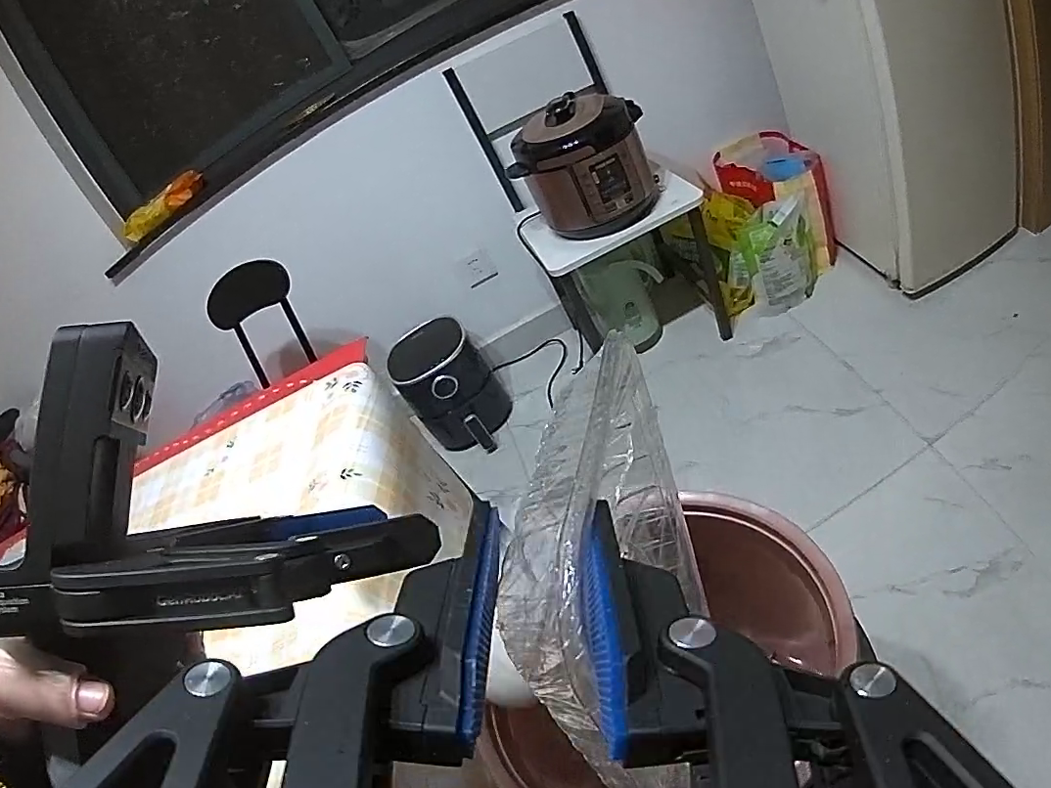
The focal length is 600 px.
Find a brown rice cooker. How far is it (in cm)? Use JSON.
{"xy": [578, 152], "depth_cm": 114.0}
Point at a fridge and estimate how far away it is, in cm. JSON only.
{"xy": [893, 50], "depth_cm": 91.6}
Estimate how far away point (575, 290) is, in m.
1.347
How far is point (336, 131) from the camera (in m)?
1.348
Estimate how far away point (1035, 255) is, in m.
1.184
